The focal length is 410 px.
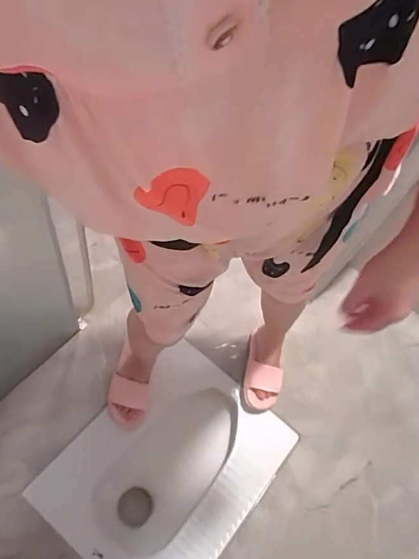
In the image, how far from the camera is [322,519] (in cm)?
99.6

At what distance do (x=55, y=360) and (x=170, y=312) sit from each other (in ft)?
1.92

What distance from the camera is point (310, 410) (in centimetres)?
113.6

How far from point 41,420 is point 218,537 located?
510mm

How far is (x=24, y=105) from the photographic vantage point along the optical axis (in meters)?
0.20

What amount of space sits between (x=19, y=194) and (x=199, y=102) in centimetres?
88.6

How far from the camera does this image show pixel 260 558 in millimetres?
931

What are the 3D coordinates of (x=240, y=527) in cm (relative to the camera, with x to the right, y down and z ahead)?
(7.1, 59.9, 94.8)

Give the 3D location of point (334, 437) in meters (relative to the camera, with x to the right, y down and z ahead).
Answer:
(0.337, 0.436, 1.112)

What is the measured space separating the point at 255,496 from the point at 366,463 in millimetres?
329

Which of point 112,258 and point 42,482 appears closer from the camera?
point 42,482

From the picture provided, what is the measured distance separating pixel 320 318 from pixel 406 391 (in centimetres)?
32.9

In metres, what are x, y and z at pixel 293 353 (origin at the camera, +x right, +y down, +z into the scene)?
(0.243, 0.221, 1.203)

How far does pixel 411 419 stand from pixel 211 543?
673 millimetres

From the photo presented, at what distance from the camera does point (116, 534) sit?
3.080ft

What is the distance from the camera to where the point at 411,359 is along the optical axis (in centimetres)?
128.4

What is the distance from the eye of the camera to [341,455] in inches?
42.88

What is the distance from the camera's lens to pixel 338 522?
1.00 metres

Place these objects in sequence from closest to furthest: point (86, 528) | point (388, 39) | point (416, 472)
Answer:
point (388, 39) < point (86, 528) < point (416, 472)

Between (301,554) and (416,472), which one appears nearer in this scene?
(301,554)

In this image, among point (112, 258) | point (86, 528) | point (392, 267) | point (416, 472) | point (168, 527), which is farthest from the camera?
point (112, 258)

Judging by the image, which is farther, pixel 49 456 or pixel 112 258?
pixel 112 258

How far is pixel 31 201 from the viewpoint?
0.98m
